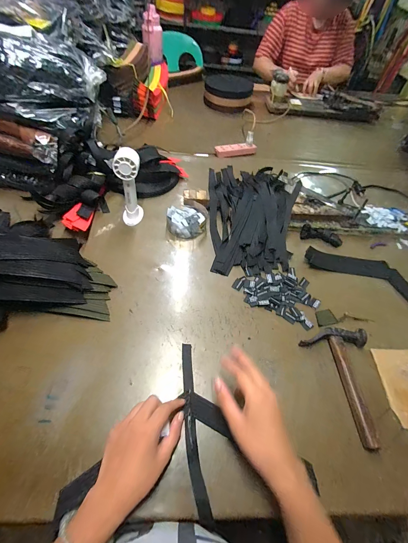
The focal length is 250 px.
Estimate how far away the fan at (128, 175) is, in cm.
57.0
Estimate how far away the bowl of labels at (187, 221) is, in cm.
61.4
